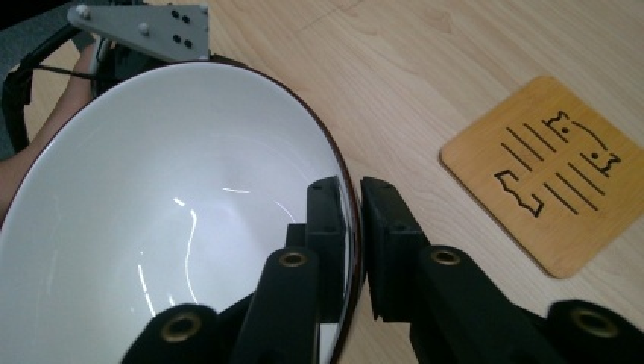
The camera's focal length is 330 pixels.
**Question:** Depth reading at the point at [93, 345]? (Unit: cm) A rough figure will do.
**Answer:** 15

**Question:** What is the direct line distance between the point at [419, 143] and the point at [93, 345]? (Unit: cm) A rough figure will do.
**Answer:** 27

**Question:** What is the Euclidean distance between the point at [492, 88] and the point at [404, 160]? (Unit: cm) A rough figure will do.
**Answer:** 12

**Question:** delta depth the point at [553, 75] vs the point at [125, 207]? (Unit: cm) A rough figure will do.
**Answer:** 15

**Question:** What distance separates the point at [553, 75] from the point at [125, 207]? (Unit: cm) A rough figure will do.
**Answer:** 38

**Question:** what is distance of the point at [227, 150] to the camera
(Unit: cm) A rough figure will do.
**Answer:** 17

